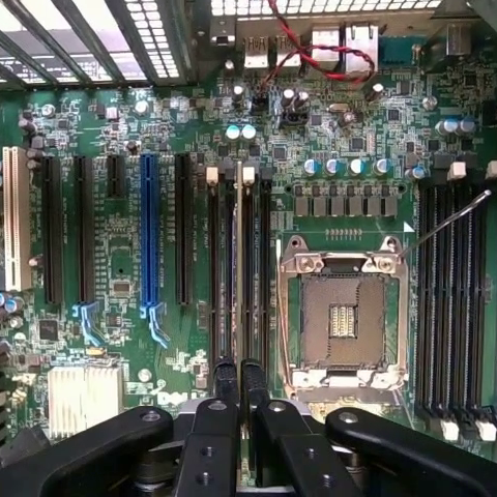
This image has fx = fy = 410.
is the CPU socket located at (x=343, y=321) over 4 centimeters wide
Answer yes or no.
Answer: yes
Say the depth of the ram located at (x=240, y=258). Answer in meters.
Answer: The ram located at (x=240, y=258) sits about 0.242 meters away.
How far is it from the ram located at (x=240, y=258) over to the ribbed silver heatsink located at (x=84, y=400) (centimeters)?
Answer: About 12.9 centimeters.
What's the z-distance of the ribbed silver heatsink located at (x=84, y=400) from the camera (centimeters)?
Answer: Around 24.9 centimeters.
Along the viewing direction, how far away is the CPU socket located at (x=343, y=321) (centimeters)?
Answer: Its depth is about 24.4 centimeters.
